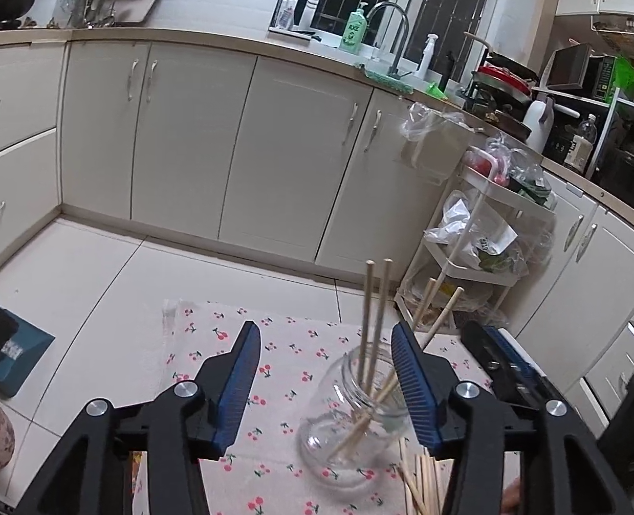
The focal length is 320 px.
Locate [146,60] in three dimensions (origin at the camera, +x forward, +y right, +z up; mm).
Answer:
(766, -559, 633)

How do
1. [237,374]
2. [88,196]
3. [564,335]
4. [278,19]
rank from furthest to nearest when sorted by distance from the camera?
[278,19] > [88,196] > [564,335] > [237,374]

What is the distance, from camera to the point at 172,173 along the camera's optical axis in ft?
3.255

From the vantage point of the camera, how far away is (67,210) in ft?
3.402

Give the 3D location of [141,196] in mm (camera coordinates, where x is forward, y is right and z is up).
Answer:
(1034, -655, 223)

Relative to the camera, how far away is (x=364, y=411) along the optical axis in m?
0.200

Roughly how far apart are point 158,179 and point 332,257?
2.338 feet

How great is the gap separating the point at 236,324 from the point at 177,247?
0.913m

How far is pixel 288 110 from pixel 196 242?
1.966 ft

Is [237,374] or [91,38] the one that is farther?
[91,38]

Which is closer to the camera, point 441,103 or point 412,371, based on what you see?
point 412,371

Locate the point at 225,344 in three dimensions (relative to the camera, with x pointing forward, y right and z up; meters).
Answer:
(0.339, -0.103, -0.100)

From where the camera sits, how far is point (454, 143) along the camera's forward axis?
2.746ft

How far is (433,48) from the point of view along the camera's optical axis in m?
1.244

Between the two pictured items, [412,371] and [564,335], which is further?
[564,335]

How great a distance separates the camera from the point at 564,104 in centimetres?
99.4

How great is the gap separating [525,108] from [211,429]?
1.541m

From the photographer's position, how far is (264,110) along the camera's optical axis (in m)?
0.899

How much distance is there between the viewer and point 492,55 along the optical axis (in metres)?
1.124

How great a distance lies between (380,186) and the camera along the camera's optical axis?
3.398 feet

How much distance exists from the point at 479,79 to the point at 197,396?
5.042 feet

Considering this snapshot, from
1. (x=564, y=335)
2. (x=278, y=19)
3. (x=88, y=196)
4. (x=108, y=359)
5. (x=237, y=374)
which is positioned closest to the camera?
(x=237, y=374)

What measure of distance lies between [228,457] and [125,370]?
0.614 meters
